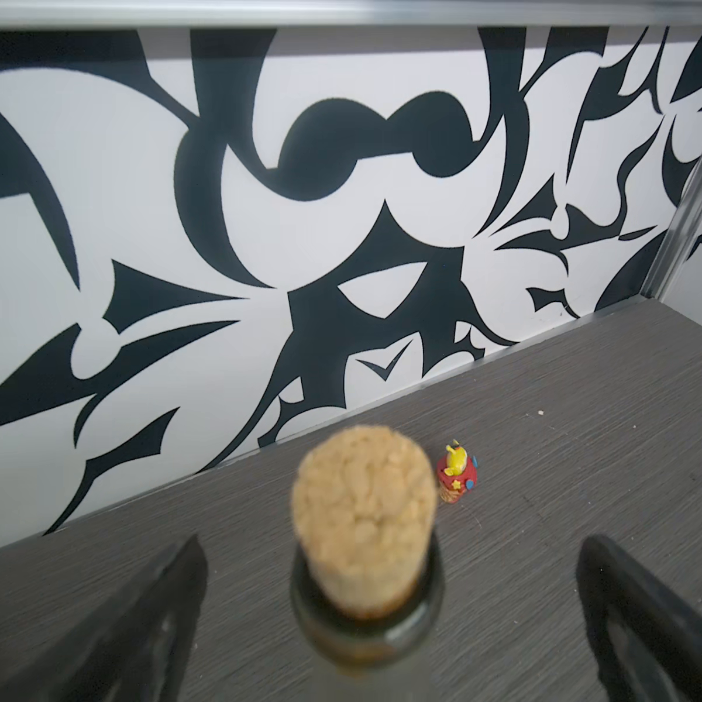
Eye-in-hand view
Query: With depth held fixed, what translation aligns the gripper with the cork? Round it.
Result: 0cm left, 4cm up
